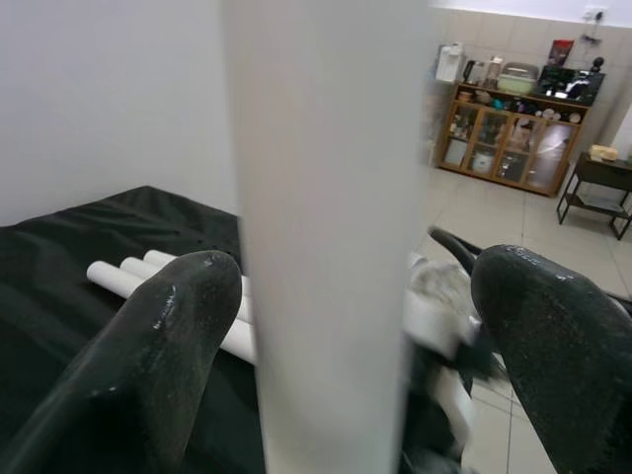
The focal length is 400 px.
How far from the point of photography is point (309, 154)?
0.245 feet

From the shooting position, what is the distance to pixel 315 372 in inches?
3.63

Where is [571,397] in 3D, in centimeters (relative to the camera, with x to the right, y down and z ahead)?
(4.2, 2.7, 6.6)

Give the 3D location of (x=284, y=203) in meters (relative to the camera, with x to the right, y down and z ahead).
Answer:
(-0.006, -0.006, 0.080)

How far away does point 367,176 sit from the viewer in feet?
0.25

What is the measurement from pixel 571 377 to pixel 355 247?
43 millimetres

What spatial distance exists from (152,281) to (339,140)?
1.70 inches

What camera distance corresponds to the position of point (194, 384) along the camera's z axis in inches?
2.99

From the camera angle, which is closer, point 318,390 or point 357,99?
point 357,99

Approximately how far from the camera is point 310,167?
0.248 feet

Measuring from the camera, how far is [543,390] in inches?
2.90

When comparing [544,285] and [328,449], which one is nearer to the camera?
[544,285]

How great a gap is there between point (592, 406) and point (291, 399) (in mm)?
61

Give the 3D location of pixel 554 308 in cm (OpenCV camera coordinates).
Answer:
(4.2, 1.4, 7.2)

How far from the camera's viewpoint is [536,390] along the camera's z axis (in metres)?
0.08

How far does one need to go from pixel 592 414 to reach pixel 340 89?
0.06 meters

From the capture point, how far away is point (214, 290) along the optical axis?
0.09m

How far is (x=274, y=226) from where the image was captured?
0.272 ft

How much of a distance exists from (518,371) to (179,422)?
6.6 cm
